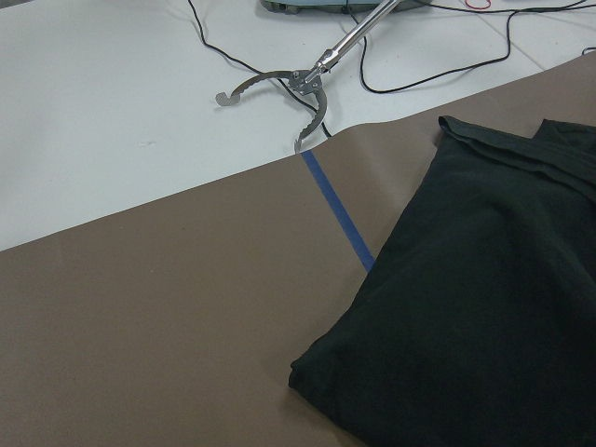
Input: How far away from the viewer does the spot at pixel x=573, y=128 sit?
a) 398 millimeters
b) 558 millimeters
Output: a)
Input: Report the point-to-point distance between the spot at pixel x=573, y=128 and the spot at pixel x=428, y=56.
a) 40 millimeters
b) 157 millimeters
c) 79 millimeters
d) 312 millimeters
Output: d)
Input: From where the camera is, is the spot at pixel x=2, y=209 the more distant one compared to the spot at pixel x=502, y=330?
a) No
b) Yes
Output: b)
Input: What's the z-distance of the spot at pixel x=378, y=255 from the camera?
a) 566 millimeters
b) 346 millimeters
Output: b)
